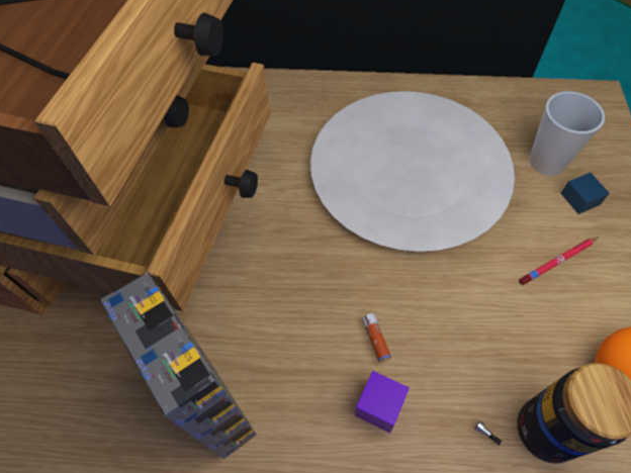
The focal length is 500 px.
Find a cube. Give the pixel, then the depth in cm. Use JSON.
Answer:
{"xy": [381, 401], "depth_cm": 46.1}

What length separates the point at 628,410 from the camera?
0.36 m

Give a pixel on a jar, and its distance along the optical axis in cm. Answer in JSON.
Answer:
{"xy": [580, 413], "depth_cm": 36.4}

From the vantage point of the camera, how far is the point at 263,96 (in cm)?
54.3

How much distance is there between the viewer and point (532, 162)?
640 millimetres

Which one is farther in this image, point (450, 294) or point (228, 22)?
point (228, 22)

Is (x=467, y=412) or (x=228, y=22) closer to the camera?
(x=467, y=412)

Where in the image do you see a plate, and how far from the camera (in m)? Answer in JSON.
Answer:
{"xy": [412, 171], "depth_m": 0.642}

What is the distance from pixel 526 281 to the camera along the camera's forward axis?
552 millimetres

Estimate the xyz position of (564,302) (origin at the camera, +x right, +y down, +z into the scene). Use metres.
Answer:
(0.278, 0.074, 0.545)

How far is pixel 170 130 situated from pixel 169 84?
0.22 meters

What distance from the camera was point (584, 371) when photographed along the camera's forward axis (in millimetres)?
380

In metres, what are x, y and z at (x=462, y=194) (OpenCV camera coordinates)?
(0.185, -0.053, 0.621)

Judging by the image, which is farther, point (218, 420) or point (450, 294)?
point (450, 294)

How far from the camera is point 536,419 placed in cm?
42.8

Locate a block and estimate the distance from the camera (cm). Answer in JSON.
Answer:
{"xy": [584, 193], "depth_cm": 59.0}

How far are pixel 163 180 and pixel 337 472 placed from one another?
0.34 m

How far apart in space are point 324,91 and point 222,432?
1.616 feet

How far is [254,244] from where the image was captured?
0.60 metres

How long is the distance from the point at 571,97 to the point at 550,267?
21.0cm

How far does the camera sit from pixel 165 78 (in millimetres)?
348
